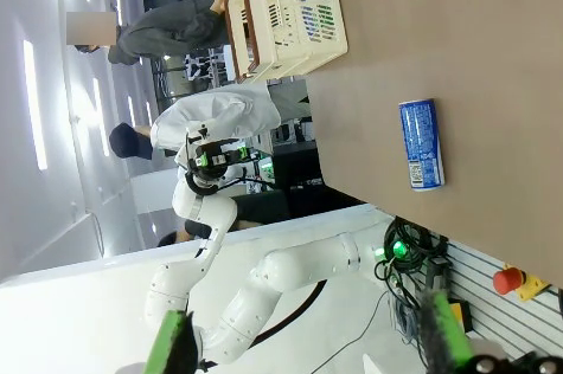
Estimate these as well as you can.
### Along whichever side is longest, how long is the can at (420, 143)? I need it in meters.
approximately 0.133 m

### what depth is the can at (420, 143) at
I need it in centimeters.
approximately 61.6 cm

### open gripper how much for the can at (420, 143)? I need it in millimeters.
approximately 52 mm

